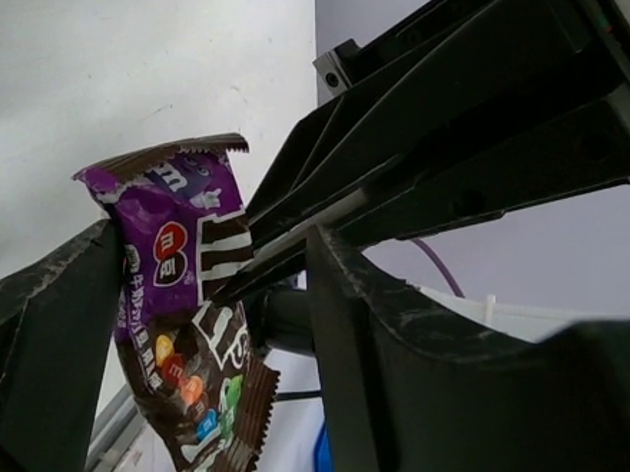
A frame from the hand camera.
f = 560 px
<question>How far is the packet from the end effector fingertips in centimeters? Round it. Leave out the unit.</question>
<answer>5</answer>
